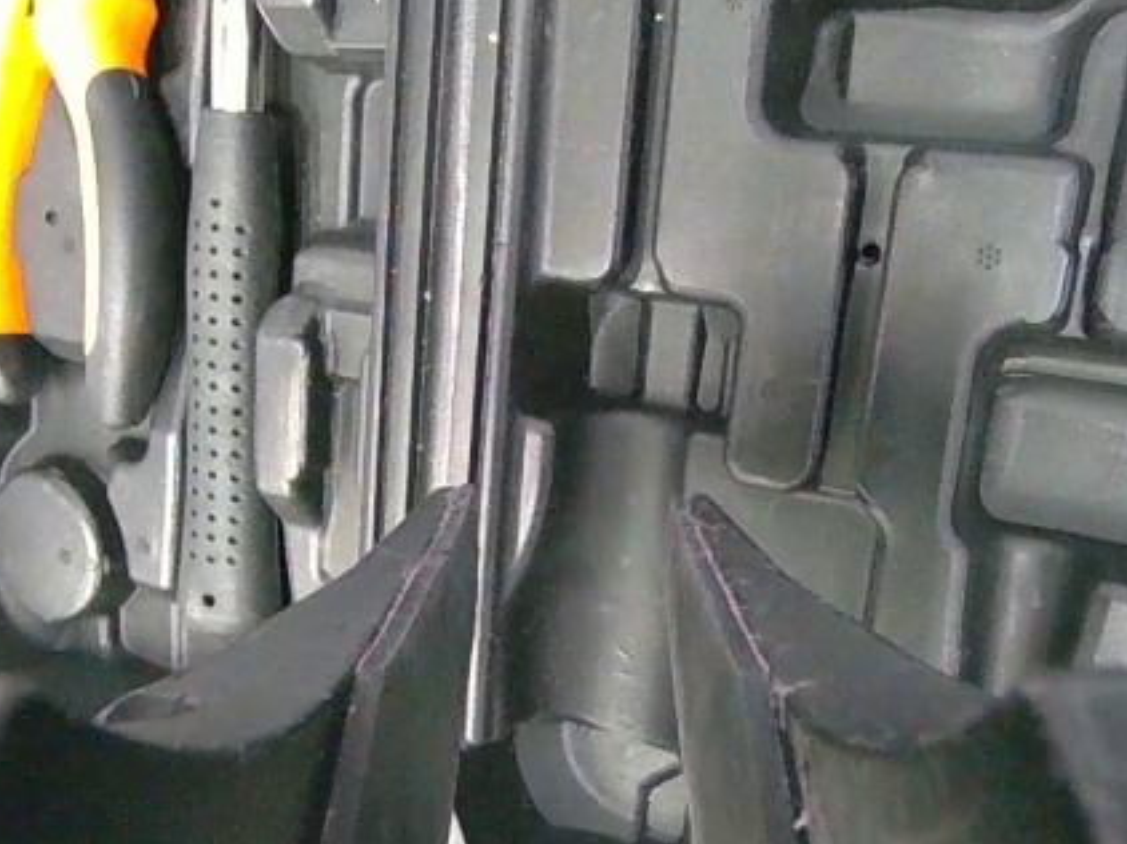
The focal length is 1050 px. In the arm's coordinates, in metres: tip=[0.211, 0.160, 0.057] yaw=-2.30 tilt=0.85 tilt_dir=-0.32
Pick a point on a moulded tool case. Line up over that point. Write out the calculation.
Moulded tool case: at (893, 148)
Spot straight below the gripper: (646, 476)
Error right in the picture ~ 0.040 m
Error up in the picture ~ 0.052 m
Picture right, in the arm's axes = (cos(yaw), sin(yaw)) = (cos(-2.30), sin(-2.30)) = (-0.666, -0.746)
Picture up, in the arm's axes = (-sin(yaw), cos(yaw)) = (0.746, -0.666)
Move = error right * picture right + error up * picture up = 0.040 * (-0.666, -0.746) + 0.052 * (0.746, -0.666) = (0.012, -0.064) m
Target = tip + move = (0.211, 0.160) + (0.012, -0.064) = (0.223, 0.096) m
Distance to move = sqrt(0.012**2 + (-0.064)**2) = 0.065 m
Lined up before moving (within 0.02 m)? 0.065 >= 0.02, so no
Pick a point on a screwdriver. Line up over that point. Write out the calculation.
Screwdriver: at (233, 562)
Spot straight below the gripper: (646, 476)
Error right in the picture ~ -0.087 m
Error up in the picture ~ -0.024 m
Picture right, in the arm's axes = (cos(yaw), sin(yaw)) = (cos(-2.30), sin(-2.30)) = (-0.666, -0.746)
Picture up, in the arm's axes = (-sin(yaw), cos(yaw)) = (0.746, -0.666)
Move = error right * picture right + error up * picture up = -0.087 * (-0.666, -0.746) + (-0.024) * (0.746, -0.666) = (0.040, 0.081) m
Target = tip + move = (0.211, 0.160) + (0.040, 0.081) = (0.251, 0.241) m
Distance to move = sqrt(0.040**2 + 0.081**2) = 0.090 m
Lined up before moving (within 0.02 m)? 0.090 >= 0.02, so no
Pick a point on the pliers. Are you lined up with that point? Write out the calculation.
Pliers: at (54, 14)
Spot straight below the gripper: (646, 476)
Error right in the picture ~ -0.115 m
Error up in the picture ~ 0.084 m
Picture right, in the arm's axes = (cos(yaw), sin(yaw)) = (cos(-2.30), sin(-2.30)) = (-0.666, -0.746)
Picture up, in the arm's axes = (-sin(yaw), cos(yaw)) = (0.746, -0.666)
Move = error right * picture right + error up * picture up = -0.115 * (-0.666, -0.746) + 0.084 * (0.746, -0.666) = (0.139, 0.030) m
Target = tip + move = (0.211, 0.160) + (0.139, 0.030) = (0.350, 0.190) m
Distance to move = sqrt(0.139**2 + 0.030**2) = 0.142 m
Lined up (within 0.02 m)? 0.142 >= 0.02, so no
